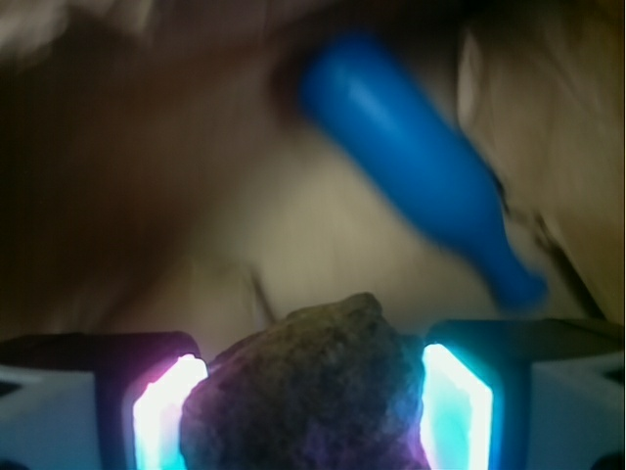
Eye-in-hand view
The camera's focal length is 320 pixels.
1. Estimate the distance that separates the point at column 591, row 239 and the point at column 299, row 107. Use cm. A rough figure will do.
roughly 12 cm
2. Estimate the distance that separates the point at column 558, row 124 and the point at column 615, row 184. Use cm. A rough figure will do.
roughly 3 cm
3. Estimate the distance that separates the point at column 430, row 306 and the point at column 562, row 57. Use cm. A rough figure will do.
roughly 11 cm
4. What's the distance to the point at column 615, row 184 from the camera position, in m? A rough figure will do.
roughly 0.11 m
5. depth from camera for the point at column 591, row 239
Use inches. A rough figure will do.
roughly 4 in
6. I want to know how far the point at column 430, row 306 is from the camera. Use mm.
roughly 120 mm
